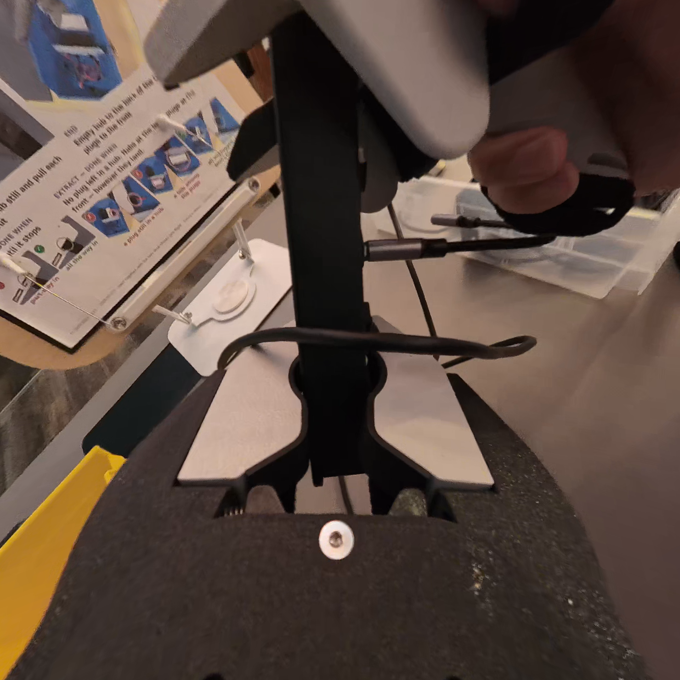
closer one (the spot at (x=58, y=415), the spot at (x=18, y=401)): the spot at (x=58, y=415)
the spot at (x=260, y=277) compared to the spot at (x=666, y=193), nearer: the spot at (x=666, y=193)
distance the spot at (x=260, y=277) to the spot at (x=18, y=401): 2813 mm
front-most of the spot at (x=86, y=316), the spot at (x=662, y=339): the spot at (x=662, y=339)
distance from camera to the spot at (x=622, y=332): 234 mm
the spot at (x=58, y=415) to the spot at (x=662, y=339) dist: 2598 mm
